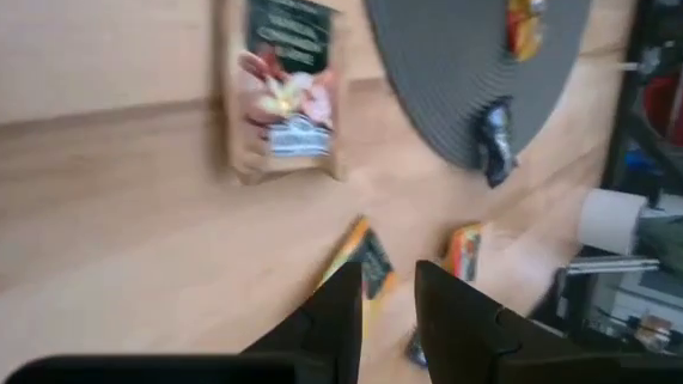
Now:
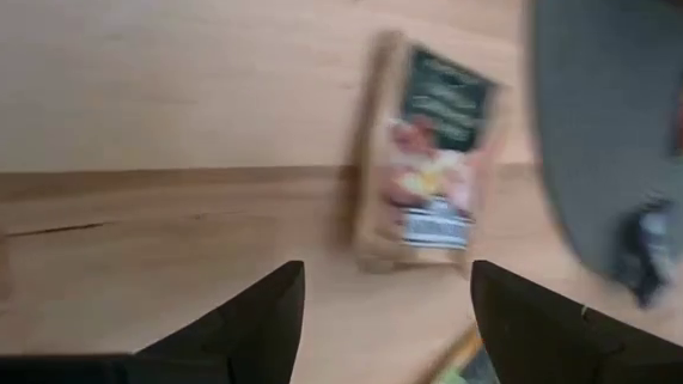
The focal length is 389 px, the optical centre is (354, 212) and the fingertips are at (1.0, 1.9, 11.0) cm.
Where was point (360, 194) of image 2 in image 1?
[227, 120]
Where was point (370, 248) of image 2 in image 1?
[244, 163]
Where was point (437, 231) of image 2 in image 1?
[301, 142]
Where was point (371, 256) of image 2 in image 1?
[247, 170]
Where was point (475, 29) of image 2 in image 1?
out of view
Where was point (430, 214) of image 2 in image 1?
[291, 129]
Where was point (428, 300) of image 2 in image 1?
[310, 203]
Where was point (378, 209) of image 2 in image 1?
[244, 130]
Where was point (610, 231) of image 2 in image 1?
[462, 128]
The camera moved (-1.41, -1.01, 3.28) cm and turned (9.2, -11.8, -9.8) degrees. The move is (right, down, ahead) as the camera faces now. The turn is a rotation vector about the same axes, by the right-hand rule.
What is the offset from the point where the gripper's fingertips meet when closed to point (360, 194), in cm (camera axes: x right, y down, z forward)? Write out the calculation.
Same point in image 1: (227, 120)
Lens distortion: small
Corrected for the turn = (227, 120) rotated by (-9.2, 11.8, 9.8) degrees = (324, 174)
Parallax in x = 324 − 360 = -36 px
Pixels from centre = 324 − 354 = -30 px
Depth = (focal length × move right − pixels from centre × move ahead) ÷ parallax = (389 × (-1.41) − (-30) × 3.28) ÷ (-36) = (-548.49 − (-98.4)) ÷ (-36) = -450.09 ÷ (-36) = 12.5 cm
Right of the camera = (x − centre x) × depth ÷ focal length = (360 − 354) × 12.5 ÷ 389 = 0.2 cm
Down from the camera = (y − centre y) × depth ÷ focal length = (194 − 212) × 12.5 ÷ 389 = -0.6 cm
From the fingertips = (right, down, depth) − fingertips = (0.2, -0.6, 12.5) − (1.0, 1.9, 11.0) = (-0.8, -2.5, 1.5) cm
Is that point where the fingertips would close? no
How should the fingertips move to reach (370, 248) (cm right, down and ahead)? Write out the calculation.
Same point in image 1: (244, 163)
Lens distortion: small
Corrected for the turn = (244, 163) rotated by (-9.2, 11.8, 9.8) degrees = (331, 216)
Parallax in x = 331 − 370 = -39 px
Pixels from centre = 331 − 354 = -23 px
Depth = (focal length × move right − pixels from centre × move ahead) ÷ parallax = (389 × (-1.41) − (-23) × 3.28) ÷ (-39) = (-548.49 − (-75.44)) ÷ (-39) = -473.05 ÷ (-39) = 12.1 cm
Right of the camera = (x − centre x) × depth ÷ focal length = (370 − 354) × 12.1 ÷ 389 = 0.5 cm
Down from the camera = (y − centre y) × depth ÷ focal length = (248 − 212) × 12.1 ÷ 389 = 1.1 cm
From the fingertips = (right, down, depth) − fingertips = (0.5, 1.1, 12.1) − (1.0, 1.9, 11.0) = (-0.5, -0.8, 1.1) cm
Is that point where the fingertips would close? maybe
